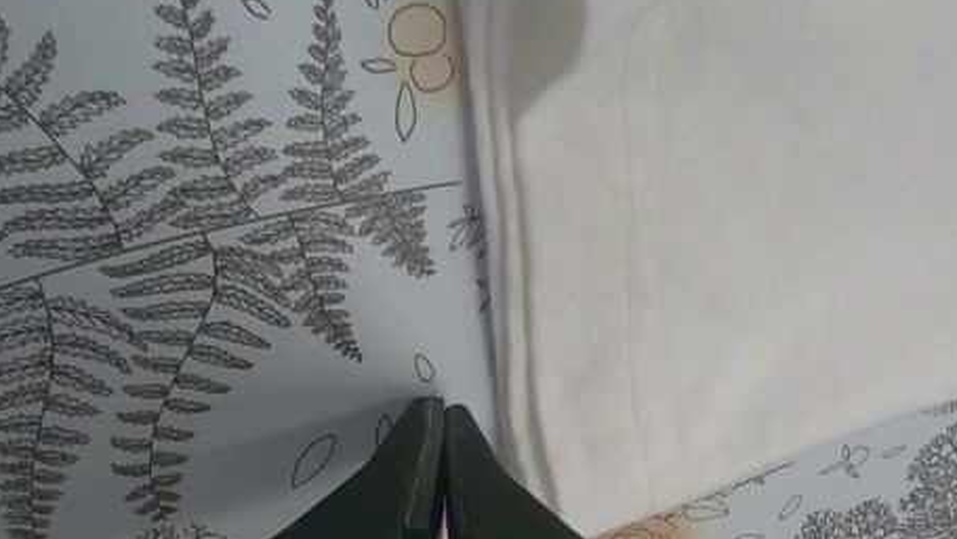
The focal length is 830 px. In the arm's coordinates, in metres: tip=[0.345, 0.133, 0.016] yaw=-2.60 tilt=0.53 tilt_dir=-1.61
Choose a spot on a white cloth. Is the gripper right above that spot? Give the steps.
White cloth: pixel (802, 55)
Where the gripper would land: (436, 412)
Error right in the image ≈ 0.064 m
Error up in the image ≈ 0.060 m
Image right, in the arm's axes = (cos(yaw), sin(yaw)) = (cos(-2.60), sin(-2.60)) = (-0.857, -0.516)
Image up, in the arm's axes = (-sin(yaw), cos(yaw)) = (0.516, -0.857)
Move = error right · image right + error up · image up = 0.064 · (-0.857, -0.516) + 0.060 · (0.516, -0.857) = (-0.024, -0.084) m
New position = tip + move = (0.345, 0.133) + (-0.024, -0.084) = (0.321, 0.049) m
Length of the move = √((-0.024)² + (-0.084)²) = 0.087 m
Lined up (within 0.02 m)? 0.087 ≥ 0.02, so no
